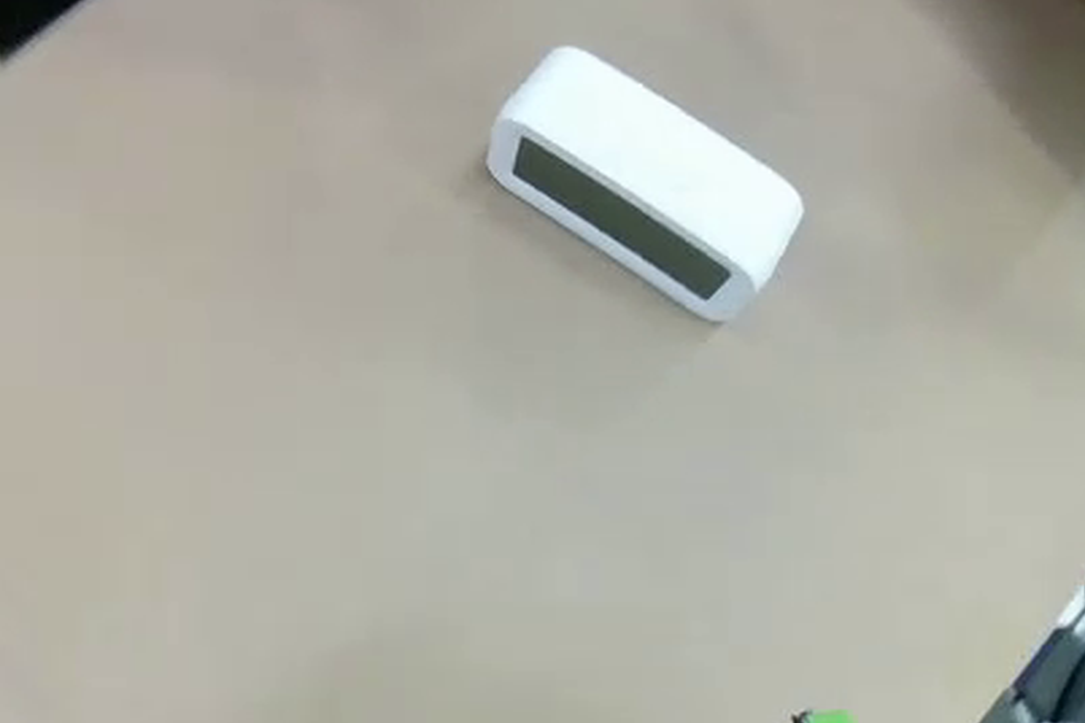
Q1. What's the overall length of the clock?
A. 8.7 inches B. 5.2 inches
A1. B

